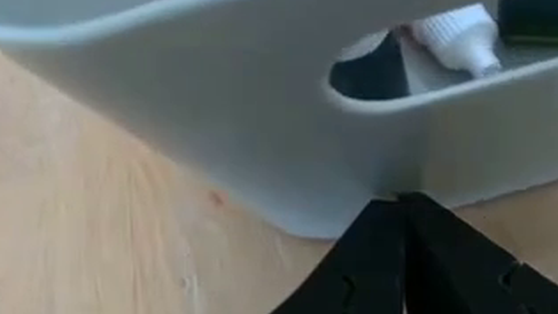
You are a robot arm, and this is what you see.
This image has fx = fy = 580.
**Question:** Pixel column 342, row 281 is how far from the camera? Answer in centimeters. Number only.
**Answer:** 7.1

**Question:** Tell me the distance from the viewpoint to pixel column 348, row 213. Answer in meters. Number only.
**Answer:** 0.115

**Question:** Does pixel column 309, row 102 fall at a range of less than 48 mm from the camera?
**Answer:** no

